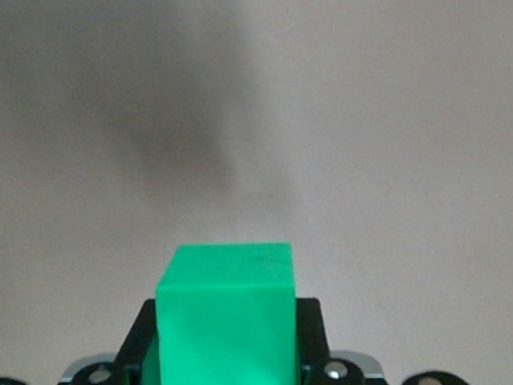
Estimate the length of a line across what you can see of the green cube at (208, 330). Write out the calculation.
Actual size ≈ 3.4 cm
Endpoints: (160, 332), (295, 327)
Size in the image = √((295 − 160)² + (332 − 327)²) = 135 px
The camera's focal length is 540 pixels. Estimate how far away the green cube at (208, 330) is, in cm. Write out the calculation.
Depth = focal length × actual size ÷ size in the image = 540 × 3.4 ÷ 135 = 13.6 cm
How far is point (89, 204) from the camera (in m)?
0.248
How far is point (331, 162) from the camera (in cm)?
26.2
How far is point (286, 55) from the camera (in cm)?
25.9
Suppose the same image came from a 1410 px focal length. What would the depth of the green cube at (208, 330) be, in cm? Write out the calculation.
Depth = focal length × actual size ÷ size in the image = 1410 × 3.4 ÷ 135 = 35.5 cm
